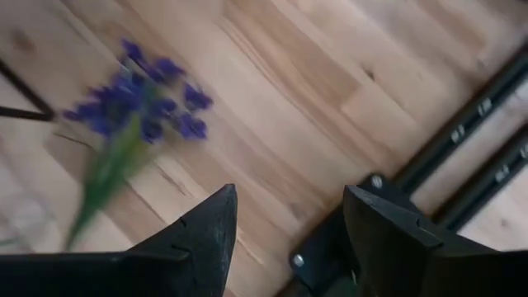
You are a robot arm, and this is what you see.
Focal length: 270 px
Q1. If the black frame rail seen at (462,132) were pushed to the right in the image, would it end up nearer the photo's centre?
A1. no

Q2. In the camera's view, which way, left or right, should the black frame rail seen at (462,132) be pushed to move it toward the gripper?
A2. left

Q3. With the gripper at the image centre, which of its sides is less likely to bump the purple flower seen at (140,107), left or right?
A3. right

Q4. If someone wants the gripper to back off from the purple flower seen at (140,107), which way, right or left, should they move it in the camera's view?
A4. right

